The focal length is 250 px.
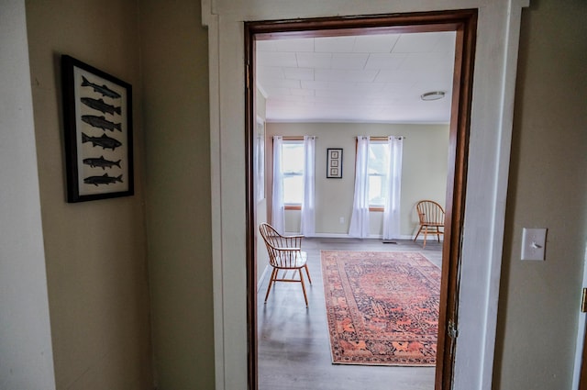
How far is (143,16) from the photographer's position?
0.98 meters

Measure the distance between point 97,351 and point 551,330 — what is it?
1591mm

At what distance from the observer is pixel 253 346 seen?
1.05 metres

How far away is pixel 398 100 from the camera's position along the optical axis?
10.7 ft

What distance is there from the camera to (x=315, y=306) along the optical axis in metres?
2.71

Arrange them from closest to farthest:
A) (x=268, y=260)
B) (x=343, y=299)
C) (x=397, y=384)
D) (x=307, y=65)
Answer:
(x=397, y=384), (x=307, y=65), (x=343, y=299), (x=268, y=260)

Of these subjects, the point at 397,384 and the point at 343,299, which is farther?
the point at 343,299

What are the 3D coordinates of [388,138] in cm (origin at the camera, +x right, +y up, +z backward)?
(190, 114, -502)

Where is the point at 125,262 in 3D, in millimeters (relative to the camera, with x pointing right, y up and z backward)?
(-637, -257, -953)

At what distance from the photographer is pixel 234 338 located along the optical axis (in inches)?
40.0

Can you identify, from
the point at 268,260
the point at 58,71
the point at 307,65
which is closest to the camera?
the point at 58,71

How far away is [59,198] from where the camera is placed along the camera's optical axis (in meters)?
0.70

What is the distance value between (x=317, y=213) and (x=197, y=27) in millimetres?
4556

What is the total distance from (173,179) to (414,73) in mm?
2264

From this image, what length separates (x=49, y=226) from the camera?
674 mm

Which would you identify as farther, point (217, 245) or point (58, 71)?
point (217, 245)

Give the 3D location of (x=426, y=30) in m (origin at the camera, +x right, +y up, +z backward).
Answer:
(0.49, 0.60, -0.92)

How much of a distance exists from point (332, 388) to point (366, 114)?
3791 mm

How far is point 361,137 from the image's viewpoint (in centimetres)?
504

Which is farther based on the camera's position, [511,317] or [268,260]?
[268,260]

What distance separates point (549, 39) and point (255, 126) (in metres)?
1.07

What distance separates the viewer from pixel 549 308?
2.97 ft

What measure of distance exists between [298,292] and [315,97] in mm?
2406
